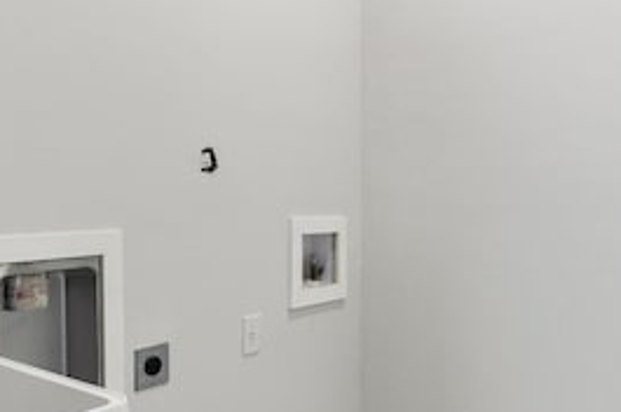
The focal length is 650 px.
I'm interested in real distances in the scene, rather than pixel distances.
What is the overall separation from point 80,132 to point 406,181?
115cm

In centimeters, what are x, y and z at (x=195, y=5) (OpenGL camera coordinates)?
(-29, 51, -166)

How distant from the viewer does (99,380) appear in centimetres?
143

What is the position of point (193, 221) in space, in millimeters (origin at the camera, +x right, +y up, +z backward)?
(-300, -38, -1665)

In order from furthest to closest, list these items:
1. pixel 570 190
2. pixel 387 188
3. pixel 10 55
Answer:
pixel 387 188 → pixel 570 190 → pixel 10 55

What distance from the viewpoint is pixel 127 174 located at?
4.94ft

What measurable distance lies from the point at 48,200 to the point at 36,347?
326 mm

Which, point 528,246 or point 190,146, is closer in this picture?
point 190,146

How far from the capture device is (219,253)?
174cm

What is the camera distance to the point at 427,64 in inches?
84.3

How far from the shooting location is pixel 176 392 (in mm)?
1630

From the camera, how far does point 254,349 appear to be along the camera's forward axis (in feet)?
6.09

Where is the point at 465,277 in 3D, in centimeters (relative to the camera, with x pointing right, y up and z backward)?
(50, -23, -208)

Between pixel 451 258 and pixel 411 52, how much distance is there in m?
0.70

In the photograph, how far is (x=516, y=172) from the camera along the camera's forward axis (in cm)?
197

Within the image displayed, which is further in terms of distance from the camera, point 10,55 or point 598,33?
point 598,33

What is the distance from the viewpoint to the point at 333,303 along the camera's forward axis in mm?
2181

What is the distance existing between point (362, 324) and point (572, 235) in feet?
2.65

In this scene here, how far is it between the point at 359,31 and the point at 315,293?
3.07ft

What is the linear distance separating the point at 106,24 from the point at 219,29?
35cm

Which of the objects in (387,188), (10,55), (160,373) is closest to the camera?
(10,55)

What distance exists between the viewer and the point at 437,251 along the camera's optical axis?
2.13 meters

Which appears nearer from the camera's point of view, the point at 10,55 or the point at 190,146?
the point at 10,55
